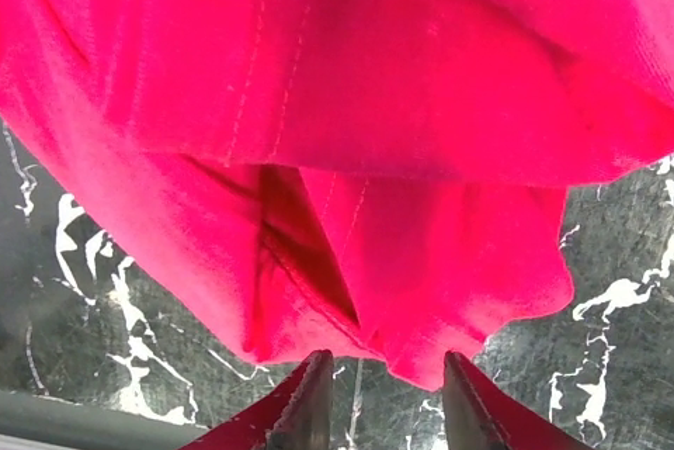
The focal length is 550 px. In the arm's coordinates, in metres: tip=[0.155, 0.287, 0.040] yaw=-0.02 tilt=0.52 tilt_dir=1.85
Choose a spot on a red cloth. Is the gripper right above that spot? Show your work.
Red cloth: at (428, 94)
Spot straight below the gripper: (387, 359)
Error right in the image ~ 0.014 m
Error up in the image ~ 0.069 m
Image right, in the arm's axes = (cos(yaw), sin(yaw)) = (cos(-0.02), sin(-0.02)) = (1.000, -0.020)
Image up, in the arm's axes = (-sin(yaw), cos(yaw)) = (0.020, 1.000)
Move = error right * image right + error up * image up = 0.014 * (1.000, -0.020) + 0.069 * (0.020, 1.000) = (0.015, 0.069) m
Goal = tip + move = (0.155, 0.287) + (0.015, 0.069) = (0.170, 0.356) m
Length of the move = sqrt(0.015**2 + 0.069**2) = 0.071 m
Lined up (within 0.02 m)? 0.071 >= 0.02, so no
